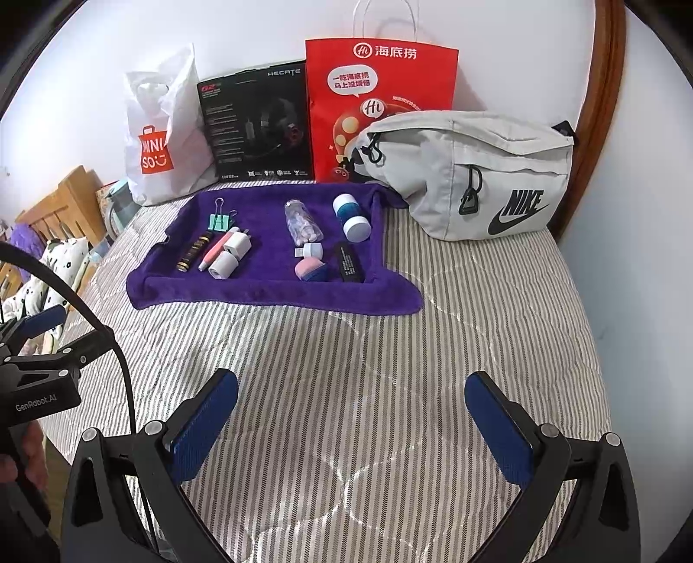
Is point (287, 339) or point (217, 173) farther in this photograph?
point (217, 173)

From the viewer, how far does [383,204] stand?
413 mm

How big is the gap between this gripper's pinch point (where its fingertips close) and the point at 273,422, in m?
0.153

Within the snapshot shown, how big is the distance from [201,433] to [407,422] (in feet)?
0.670

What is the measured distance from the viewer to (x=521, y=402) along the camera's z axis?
23.3cm

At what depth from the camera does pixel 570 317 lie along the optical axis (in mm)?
295

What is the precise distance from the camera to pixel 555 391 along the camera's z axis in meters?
0.235

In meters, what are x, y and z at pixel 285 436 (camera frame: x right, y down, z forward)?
(-0.063, 0.133, 0.220)

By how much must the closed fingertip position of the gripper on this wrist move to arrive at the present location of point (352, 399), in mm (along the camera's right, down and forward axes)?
(-1, 65, 116)

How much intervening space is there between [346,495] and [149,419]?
234 mm

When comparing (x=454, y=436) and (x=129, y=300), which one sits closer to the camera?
(x=454, y=436)

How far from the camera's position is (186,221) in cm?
37.7

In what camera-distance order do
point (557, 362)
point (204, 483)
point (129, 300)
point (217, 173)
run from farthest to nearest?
point (217, 173)
point (129, 300)
point (557, 362)
point (204, 483)

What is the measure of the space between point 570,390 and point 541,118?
0.530m

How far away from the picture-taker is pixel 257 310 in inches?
12.03

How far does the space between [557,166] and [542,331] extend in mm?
286

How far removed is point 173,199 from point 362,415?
57.4cm

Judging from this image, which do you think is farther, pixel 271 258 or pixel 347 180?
pixel 347 180

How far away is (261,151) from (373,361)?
423 mm

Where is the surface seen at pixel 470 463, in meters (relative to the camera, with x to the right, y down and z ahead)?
(0.114, 0.162, 0.200)

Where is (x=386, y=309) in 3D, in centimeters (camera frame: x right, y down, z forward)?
(3.7, 1.6, 29.3)

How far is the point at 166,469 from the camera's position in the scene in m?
0.046

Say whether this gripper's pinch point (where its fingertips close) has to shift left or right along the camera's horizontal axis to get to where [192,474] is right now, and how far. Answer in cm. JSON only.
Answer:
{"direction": "left", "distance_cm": 5.2}

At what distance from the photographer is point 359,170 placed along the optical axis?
428 millimetres

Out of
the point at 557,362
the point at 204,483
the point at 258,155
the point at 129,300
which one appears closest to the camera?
the point at 204,483

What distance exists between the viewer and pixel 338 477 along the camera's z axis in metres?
0.199

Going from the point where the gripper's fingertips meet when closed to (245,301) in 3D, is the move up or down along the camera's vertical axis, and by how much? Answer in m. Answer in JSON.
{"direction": "up", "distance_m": 0.028}
